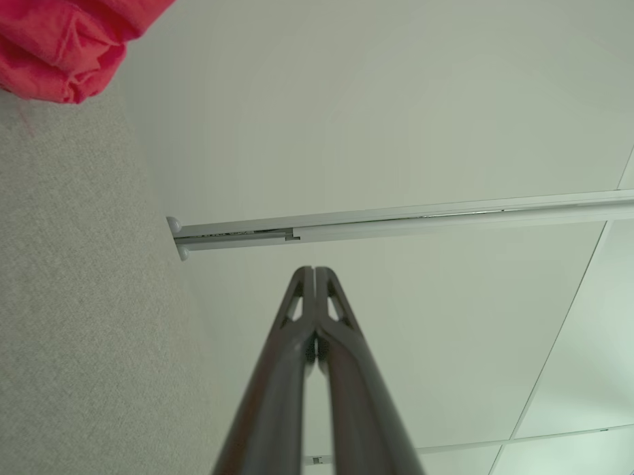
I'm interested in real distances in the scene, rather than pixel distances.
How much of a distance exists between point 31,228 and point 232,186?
21.47 inches

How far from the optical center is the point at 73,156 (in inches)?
9.15

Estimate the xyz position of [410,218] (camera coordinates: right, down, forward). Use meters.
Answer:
(0.220, -0.044, 0.788)

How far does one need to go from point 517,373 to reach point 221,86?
120.1 centimetres

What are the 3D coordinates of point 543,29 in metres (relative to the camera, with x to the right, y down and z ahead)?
(0.419, -0.387, 0.608)

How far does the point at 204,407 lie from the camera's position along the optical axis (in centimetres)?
42.8

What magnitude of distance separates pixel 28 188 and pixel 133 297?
4.93 inches

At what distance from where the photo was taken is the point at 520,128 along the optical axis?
2.268ft

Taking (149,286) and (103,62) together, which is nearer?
(103,62)

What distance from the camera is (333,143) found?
0.69m

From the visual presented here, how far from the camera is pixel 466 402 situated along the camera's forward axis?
1.13 meters

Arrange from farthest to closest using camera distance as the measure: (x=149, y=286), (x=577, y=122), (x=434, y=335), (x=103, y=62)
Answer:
(x=434, y=335) → (x=577, y=122) → (x=149, y=286) → (x=103, y=62)

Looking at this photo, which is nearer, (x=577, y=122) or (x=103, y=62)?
(x=103, y=62)

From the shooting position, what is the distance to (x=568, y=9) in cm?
59.3

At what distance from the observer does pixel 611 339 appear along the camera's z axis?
3.343 ft

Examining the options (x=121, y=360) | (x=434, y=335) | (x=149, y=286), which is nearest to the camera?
(x=121, y=360)

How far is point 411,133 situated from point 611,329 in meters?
0.94

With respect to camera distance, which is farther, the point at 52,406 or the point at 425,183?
the point at 425,183

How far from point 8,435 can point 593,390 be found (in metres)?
1.59

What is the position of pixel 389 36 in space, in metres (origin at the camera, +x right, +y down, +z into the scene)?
(0.130, -0.361, 0.603)

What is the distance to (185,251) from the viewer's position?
78.6 cm

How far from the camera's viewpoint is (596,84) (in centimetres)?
65.6

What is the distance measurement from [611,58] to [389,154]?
1.542 ft
